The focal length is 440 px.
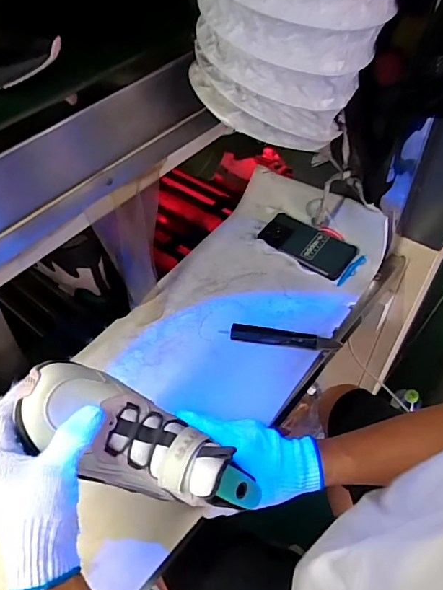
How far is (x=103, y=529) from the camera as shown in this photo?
1.675 feet

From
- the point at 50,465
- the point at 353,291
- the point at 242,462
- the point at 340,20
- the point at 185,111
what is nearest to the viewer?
the point at 50,465

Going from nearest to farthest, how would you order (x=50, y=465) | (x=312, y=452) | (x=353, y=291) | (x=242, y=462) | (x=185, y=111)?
1. (x=50, y=465)
2. (x=242, y=462)
3. (x=312, y=452)
4. (x=185, y=111)
5. (x=353, y=291)

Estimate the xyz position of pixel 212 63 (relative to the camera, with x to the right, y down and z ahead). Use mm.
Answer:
(-10, -266, 510)

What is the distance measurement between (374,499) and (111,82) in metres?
0.60

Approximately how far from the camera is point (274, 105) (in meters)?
0.52

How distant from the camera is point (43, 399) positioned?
0.38 metres

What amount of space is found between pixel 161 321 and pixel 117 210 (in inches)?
7.53

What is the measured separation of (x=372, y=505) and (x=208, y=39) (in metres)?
0.56

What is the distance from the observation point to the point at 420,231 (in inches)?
30.17

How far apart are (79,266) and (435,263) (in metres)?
0.62

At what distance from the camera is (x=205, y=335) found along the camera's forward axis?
68.4 cm

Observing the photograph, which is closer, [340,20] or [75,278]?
[340,20]

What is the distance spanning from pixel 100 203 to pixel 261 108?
0.24 metres

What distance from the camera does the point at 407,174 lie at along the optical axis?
2.483 feet

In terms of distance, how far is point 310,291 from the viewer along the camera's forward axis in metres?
0.73

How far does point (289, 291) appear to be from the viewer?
731 millimetres

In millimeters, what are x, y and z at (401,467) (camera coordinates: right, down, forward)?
(203, 195, 486)

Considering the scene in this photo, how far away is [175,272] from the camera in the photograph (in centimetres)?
76.0

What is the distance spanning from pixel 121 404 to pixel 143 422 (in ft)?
0.09

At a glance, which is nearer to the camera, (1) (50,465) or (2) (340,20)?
(1) (50,465)

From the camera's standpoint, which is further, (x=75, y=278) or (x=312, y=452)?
(x=75, y=278)

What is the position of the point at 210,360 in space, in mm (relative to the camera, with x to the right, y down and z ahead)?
(-17, 101, 662)
